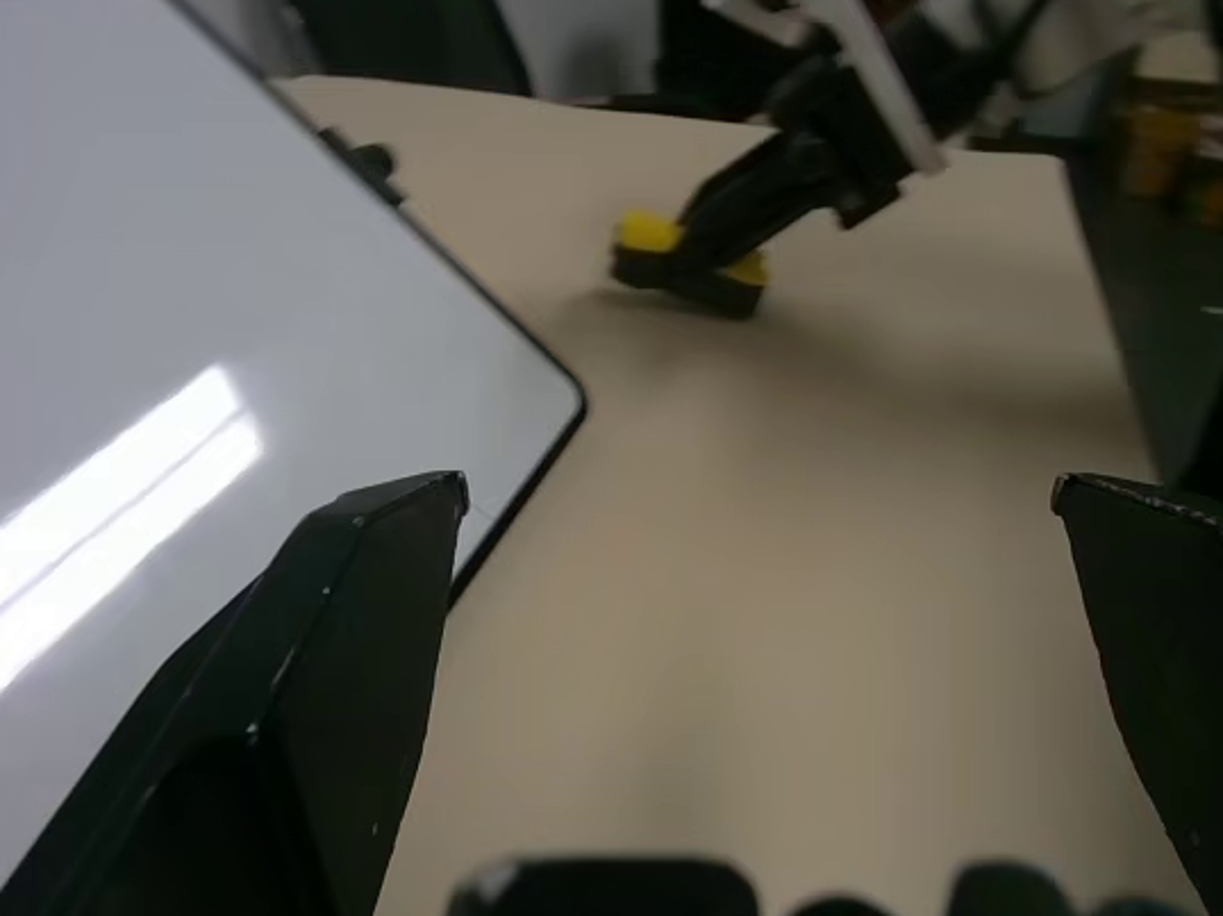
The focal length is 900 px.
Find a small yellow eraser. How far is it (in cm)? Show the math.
Pixel: (642, 230)
Edges: (619, 229), (680, 236)
Span in pixels = √((680 - 619)² + (236 - 229)²) = 61 px
True span ≈ 2.6 cm
Depth = focal length · true span / span in pixels = 900 · 2.6 / 61 = 38.4 cm
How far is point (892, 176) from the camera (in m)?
0.325
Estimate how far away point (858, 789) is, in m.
0.212
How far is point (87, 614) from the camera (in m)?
0.187
